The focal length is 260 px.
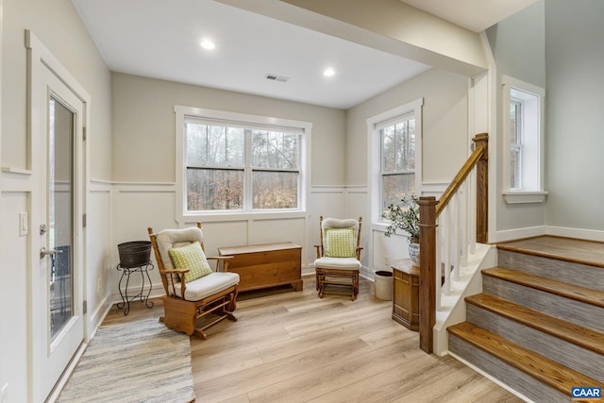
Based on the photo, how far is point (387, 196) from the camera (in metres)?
3.78

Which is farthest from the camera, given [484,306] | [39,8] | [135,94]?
[135,94]

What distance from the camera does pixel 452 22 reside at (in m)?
2.16

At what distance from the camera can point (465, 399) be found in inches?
63.7

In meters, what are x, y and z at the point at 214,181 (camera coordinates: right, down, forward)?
(-1.24, -0.28, 3.70)

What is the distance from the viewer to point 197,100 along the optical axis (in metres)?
3.46

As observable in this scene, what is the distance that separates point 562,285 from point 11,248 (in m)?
3.37

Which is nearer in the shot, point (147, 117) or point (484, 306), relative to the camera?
point (484, 306)

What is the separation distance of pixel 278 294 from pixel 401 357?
1697mm

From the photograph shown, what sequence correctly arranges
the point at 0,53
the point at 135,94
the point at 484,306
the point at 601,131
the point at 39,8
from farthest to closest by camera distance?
the point at 135,94 → the point at 601,131 → the point at 484,306 → the point at 39,8 → the point at 0,53

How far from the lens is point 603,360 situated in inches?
56.5

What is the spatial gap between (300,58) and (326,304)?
2764 mm

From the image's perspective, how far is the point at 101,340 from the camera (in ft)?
7.51

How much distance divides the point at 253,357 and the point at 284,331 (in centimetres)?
45

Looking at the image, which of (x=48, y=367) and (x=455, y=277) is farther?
(x=455, y=277)

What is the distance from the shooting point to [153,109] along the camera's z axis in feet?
10.6

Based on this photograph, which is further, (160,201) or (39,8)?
(160,201)

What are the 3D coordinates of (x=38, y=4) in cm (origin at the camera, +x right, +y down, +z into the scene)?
(-150, -112, 148)

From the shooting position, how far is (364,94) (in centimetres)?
377

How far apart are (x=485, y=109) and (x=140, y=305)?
164 inches

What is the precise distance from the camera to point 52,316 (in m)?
1.74

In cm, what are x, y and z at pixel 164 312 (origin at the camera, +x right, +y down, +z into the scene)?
(-140, 113, 265)

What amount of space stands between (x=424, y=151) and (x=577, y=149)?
1407 millimetres
